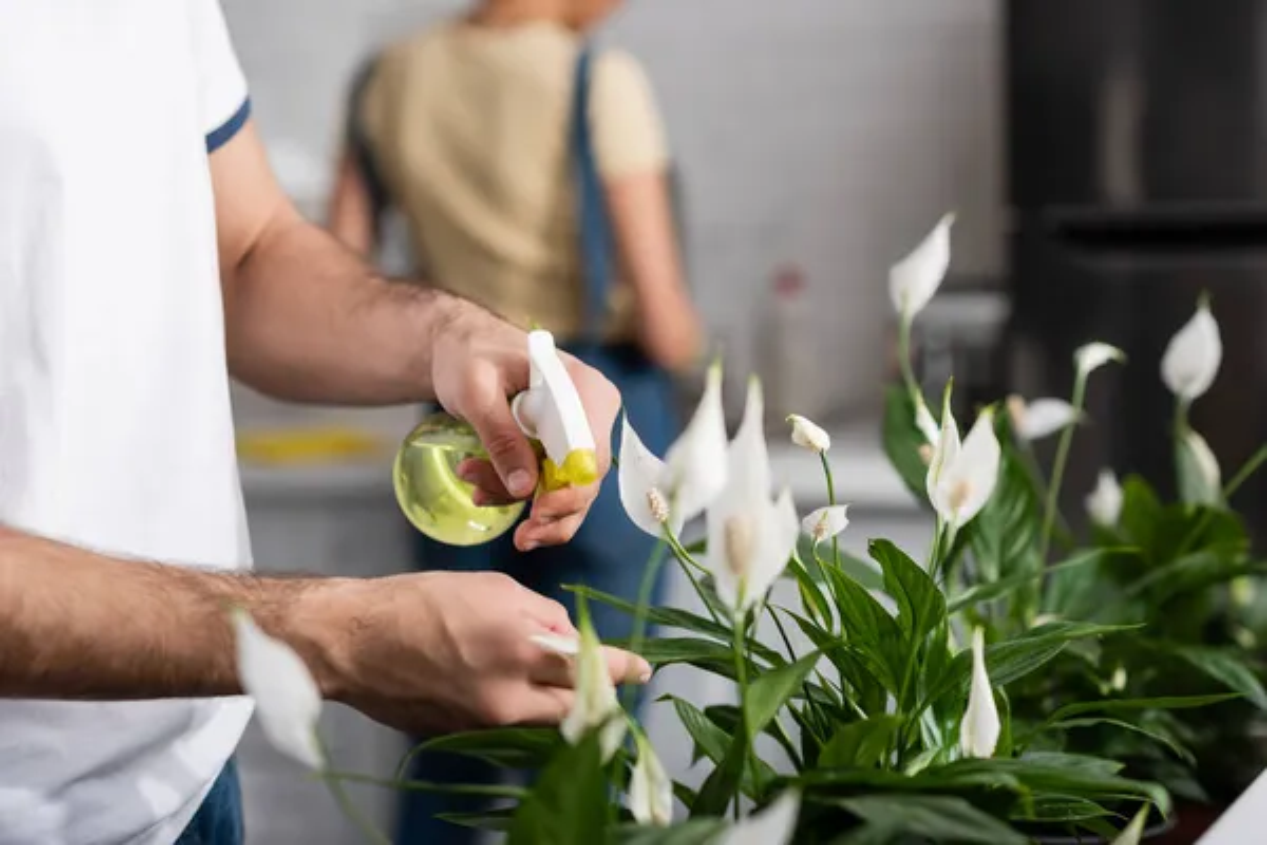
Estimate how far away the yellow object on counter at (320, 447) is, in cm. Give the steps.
Edge pixels: (237, 447), (385, 441)
True span ≈ 23.1 cm
Span in pixels = √((385 − 237)² + (447 − 441)²) = 148 px
Focal length ≈ 1890 px
Depth = focal length × true span ÷ span in pixels = 1890 × 23.1 ÷ 148 = 295.0 cm
